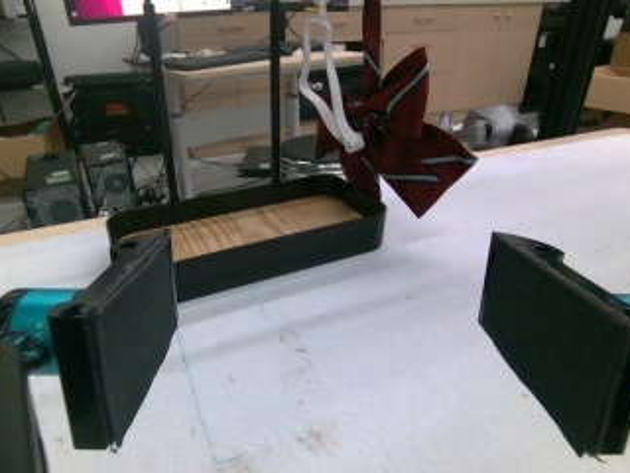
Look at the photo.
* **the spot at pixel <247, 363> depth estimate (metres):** 0.24
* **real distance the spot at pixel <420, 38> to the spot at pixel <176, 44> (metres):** 1.60
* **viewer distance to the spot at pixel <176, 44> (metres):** 2.35
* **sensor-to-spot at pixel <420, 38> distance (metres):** 2.90
